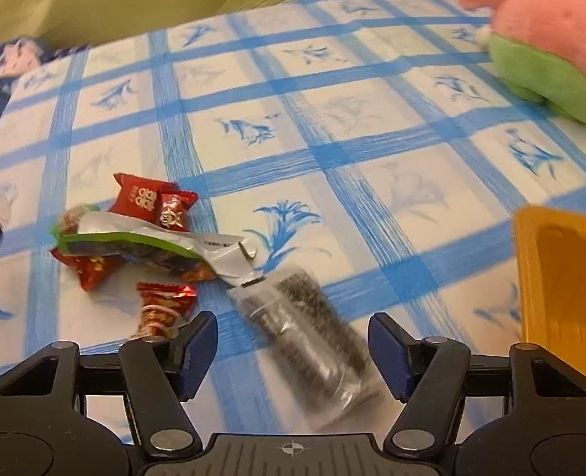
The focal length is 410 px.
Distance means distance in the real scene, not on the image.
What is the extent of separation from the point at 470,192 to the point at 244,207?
0.530 feet

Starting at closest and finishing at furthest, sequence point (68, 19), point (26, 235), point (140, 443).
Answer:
point (140, 443), point (26, 235), point (68, 19)

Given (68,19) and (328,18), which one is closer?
(328,18)

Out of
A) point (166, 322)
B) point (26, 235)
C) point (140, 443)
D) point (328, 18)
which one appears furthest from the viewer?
point (328, 18)

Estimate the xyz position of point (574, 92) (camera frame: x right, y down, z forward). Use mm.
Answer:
(263, -133, 303)

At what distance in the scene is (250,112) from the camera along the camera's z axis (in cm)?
35.1

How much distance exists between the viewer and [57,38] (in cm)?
101.8

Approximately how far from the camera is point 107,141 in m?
0.332

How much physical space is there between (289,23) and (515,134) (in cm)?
31.8

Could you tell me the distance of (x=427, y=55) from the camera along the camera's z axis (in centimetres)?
42.1

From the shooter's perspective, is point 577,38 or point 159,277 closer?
point 159,277

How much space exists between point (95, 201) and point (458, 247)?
257 mm

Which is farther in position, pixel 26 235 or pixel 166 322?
pixel 26 235

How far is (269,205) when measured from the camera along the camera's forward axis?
10.91 inches

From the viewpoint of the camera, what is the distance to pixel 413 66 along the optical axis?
40.1 centimetres

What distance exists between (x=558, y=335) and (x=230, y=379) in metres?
0.185

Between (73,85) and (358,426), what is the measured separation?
0.451 meters

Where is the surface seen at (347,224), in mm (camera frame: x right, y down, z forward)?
(35, -8, 264)

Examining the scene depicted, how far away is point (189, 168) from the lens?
30.4cm

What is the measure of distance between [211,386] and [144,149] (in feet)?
0.690

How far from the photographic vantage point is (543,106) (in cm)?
35.9

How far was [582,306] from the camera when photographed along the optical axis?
19.5cm

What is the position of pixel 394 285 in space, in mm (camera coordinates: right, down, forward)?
(58, 28, 234)
